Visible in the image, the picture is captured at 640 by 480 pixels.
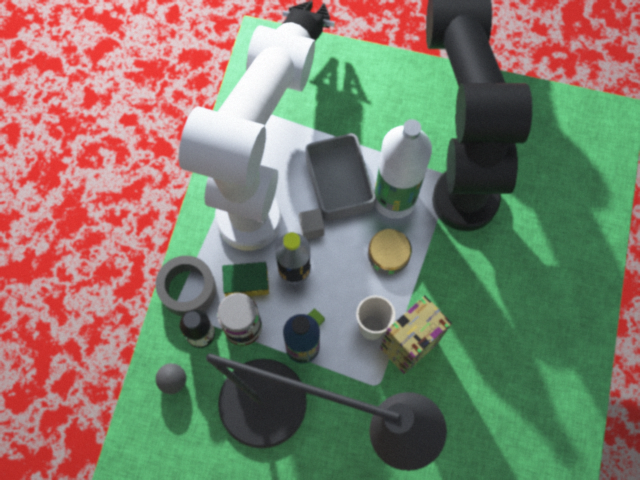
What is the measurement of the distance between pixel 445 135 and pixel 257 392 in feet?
2.163

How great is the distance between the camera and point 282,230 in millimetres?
1589

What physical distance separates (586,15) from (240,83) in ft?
5.886

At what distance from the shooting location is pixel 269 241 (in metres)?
1.565

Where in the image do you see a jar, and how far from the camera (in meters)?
(240, 319), 1.400 meters

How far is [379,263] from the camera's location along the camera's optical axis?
1.529 meters

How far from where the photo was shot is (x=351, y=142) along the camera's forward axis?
1636mm

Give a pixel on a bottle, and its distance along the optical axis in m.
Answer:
(402,169), 1.377 m

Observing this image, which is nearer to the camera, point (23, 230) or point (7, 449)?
point (7, 449)

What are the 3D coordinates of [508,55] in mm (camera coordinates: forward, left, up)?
(2654, -633, 619)

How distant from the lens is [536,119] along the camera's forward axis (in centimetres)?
167.4

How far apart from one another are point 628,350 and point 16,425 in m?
1.781

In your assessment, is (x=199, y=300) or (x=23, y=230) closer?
(x=199, y=300)

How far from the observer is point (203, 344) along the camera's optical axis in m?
1.485

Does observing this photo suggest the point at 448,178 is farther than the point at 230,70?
No

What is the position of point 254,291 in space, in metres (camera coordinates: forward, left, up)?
(1.513, 0.125, -0.099)

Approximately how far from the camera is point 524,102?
4.288 feet

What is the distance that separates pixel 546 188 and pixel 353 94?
0.449 m

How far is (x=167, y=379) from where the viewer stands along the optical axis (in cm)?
143.3
